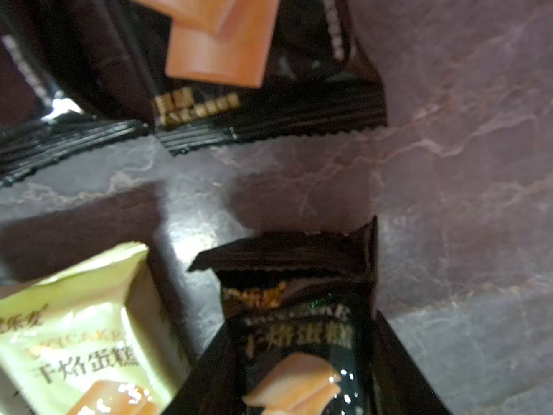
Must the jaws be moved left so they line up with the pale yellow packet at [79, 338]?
Yes

